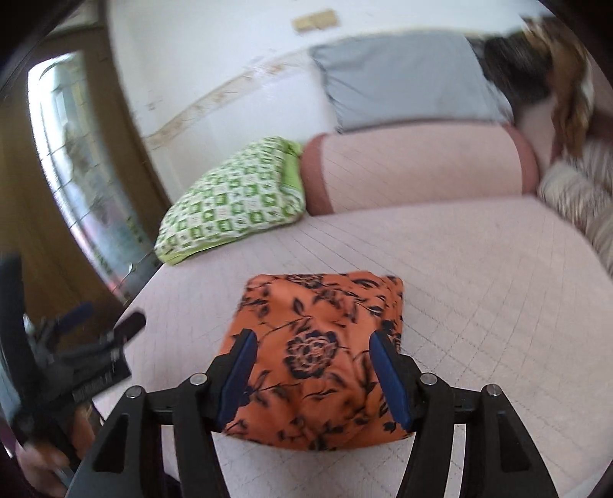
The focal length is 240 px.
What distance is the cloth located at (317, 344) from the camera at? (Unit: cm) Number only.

23.6

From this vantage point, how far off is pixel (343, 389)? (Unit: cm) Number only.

18.5

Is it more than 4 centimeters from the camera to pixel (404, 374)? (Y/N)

Y

